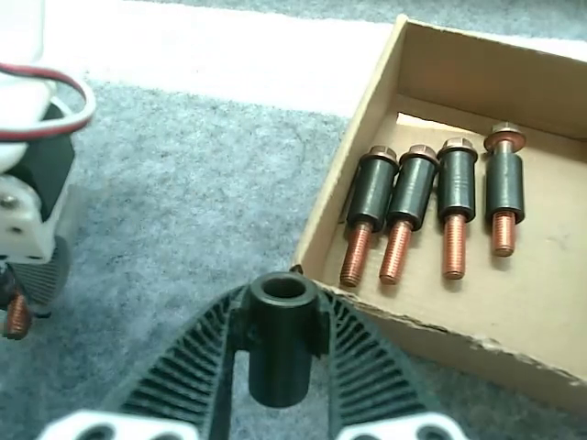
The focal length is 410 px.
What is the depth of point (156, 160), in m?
0.231
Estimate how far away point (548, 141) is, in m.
0.235
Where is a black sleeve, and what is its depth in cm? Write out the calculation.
Location: (280, 344)
Edges: (285, 272), (285, 407)
Apparent span = 407 - 272 = 135 px
Real span: about 4.0 cm
Depth = focal length * real span / apparent span = 410 * 4.0 / 135 = 12.1 cm
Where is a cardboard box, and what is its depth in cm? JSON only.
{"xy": [541, 102], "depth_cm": 22.5}
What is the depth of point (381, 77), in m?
0.191
